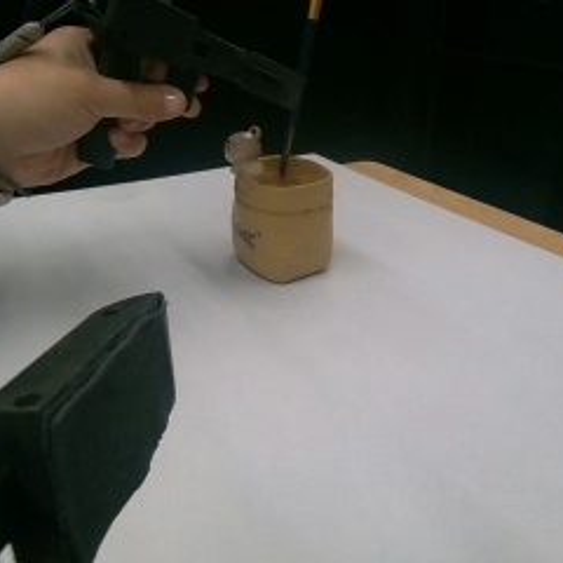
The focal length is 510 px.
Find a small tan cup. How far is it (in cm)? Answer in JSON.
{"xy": [282, 209], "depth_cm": 35.9}
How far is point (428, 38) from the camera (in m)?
1.424
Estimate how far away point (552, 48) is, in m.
1.575
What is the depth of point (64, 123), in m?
0.293
